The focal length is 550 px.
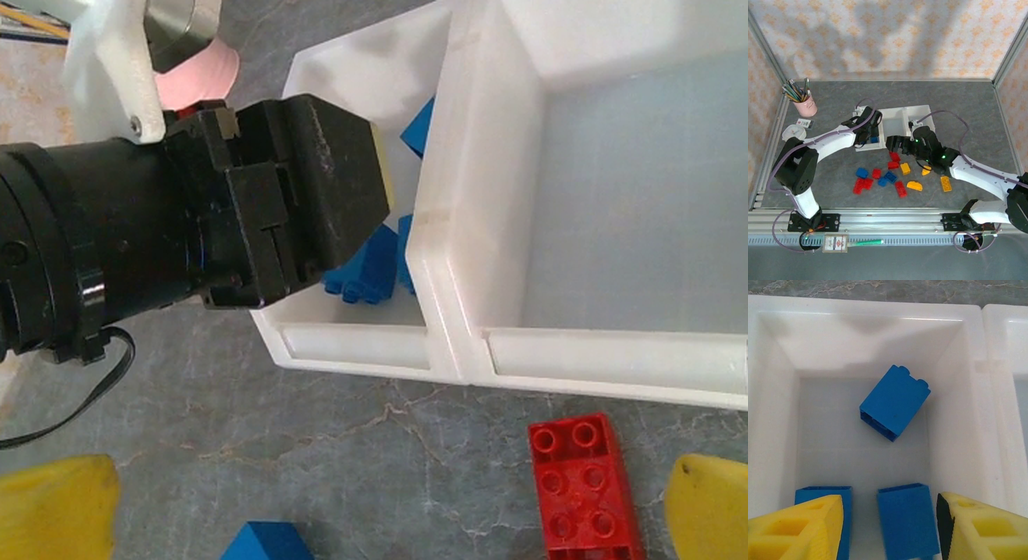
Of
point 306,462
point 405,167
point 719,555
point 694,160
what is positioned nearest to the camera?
point 719,555

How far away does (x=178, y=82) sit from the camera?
0.502 m

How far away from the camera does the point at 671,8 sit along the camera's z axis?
23.2cm

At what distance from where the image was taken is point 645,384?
0.191 metres

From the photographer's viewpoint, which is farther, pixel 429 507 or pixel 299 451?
pixel 299 451

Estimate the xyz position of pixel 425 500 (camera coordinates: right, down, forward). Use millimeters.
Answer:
(25, 106, 260)

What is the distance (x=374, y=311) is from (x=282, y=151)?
155mm

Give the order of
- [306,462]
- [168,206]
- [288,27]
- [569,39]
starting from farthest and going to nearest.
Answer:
[288,27]
[306,462]
[569,39]
[168,206]

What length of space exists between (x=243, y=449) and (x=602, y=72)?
29.9cm

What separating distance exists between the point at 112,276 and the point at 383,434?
173mm

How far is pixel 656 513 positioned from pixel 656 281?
9.4cm

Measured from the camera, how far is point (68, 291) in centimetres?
14.8

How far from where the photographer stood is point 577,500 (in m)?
0.204

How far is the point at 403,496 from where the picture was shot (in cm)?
26.7

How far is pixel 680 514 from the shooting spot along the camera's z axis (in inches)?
3.49

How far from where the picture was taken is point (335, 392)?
12.46 inches

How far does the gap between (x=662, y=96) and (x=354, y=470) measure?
0.246m

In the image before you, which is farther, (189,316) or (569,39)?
(189,316)

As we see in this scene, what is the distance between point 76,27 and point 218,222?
0.086 meters

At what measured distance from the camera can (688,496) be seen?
86 mm

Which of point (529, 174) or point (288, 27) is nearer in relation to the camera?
point (529, 174)

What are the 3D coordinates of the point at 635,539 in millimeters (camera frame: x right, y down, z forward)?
(96, 95, 195)

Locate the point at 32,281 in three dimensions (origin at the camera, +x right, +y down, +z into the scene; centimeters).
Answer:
(-8.7, 0.0, 14.1)
